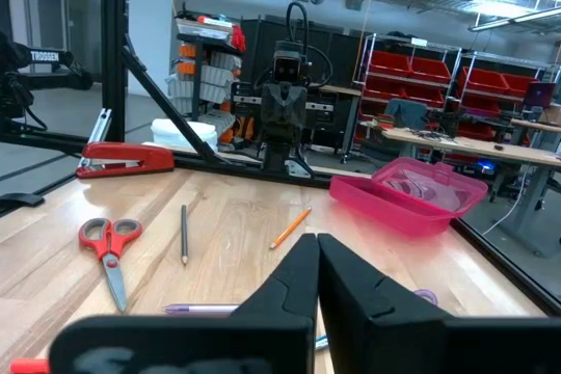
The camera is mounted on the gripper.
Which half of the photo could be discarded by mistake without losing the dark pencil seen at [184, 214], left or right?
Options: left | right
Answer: right
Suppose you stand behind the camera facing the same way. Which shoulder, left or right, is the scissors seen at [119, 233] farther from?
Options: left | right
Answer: right
